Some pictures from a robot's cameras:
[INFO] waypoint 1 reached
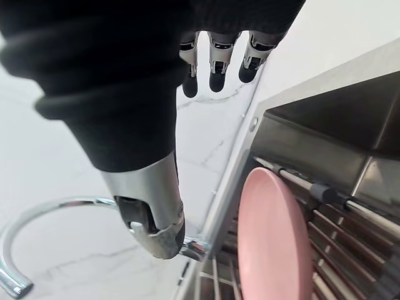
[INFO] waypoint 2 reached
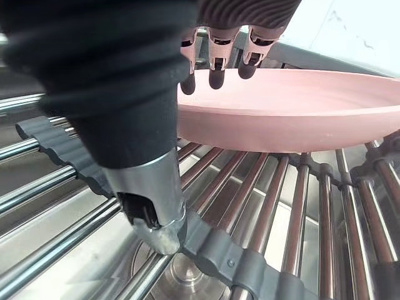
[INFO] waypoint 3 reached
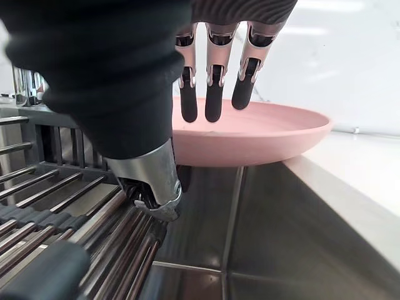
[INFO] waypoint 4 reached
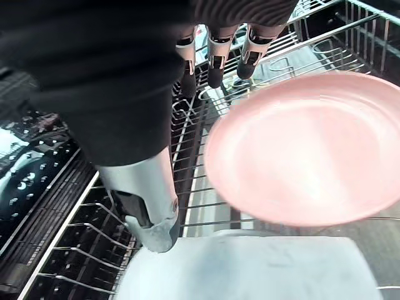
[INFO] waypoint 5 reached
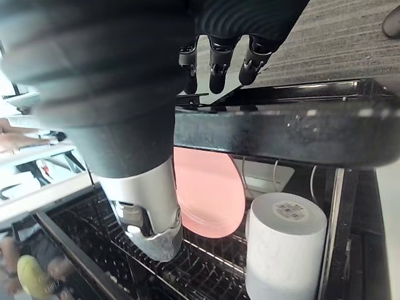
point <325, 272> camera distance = 5.6 inches
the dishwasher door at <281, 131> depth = 2.9 inches
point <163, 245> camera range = 3.3 inches
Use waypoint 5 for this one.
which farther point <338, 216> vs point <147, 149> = Point <338, 216>
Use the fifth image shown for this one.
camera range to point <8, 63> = 1.5 inches
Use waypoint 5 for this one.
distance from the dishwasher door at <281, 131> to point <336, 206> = 3.6 inches
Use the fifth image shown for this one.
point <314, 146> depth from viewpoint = 2.7 inches
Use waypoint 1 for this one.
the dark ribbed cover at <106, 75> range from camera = 1.6 inches
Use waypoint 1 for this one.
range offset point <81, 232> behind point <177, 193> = 15.5 inches
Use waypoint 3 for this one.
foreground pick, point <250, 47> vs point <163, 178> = Point <163, 178>
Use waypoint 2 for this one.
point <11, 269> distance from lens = 2.9 inches
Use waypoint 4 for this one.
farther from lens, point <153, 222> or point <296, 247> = Point <296, 247>
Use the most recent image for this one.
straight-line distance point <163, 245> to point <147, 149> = 1.9 inches
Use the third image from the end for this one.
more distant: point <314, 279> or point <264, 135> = Point <314, 279>
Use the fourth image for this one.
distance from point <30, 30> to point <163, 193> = 2.4 inches
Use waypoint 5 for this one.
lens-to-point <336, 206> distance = 5.0 inches
